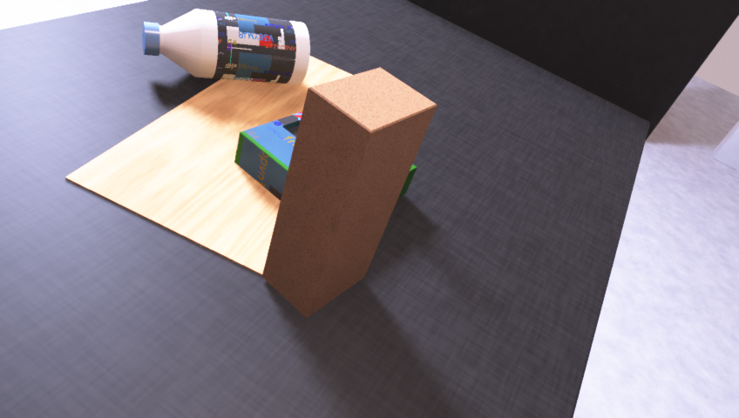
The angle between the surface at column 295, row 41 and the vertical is 49 degrees.
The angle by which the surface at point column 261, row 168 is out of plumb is 0 degrees.
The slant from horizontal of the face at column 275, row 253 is 90 degrees.
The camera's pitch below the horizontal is 38 degrees.
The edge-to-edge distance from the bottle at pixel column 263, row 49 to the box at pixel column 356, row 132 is 8.4 inches.
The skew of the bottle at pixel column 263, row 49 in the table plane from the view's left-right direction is 22 degrees.
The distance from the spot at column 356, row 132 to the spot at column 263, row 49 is 11.8 inches.
